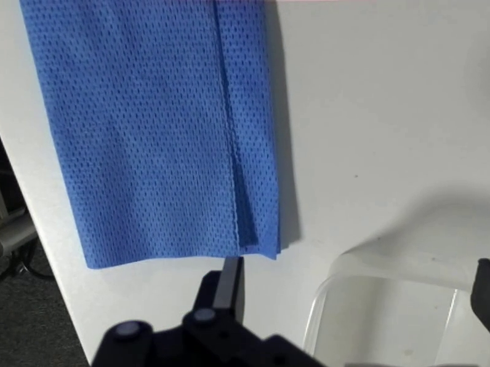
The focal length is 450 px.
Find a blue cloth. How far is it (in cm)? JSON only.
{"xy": [152, 65], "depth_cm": 25.5}
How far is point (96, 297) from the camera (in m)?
0.317
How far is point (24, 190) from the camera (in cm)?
29.1
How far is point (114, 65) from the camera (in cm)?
25.4
